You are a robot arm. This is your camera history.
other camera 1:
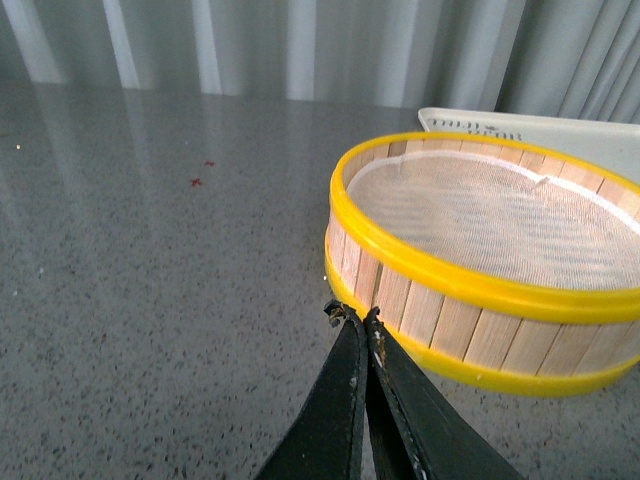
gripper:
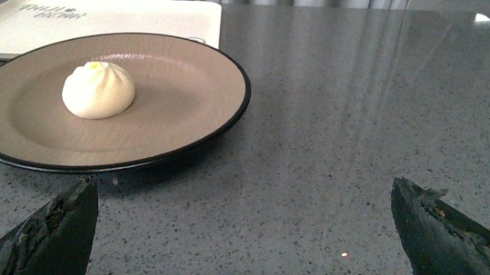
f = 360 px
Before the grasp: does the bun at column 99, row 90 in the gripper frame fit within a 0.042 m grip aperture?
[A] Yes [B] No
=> [B] No
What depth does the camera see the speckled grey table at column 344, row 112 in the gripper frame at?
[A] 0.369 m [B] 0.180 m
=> [A] 0.369 m
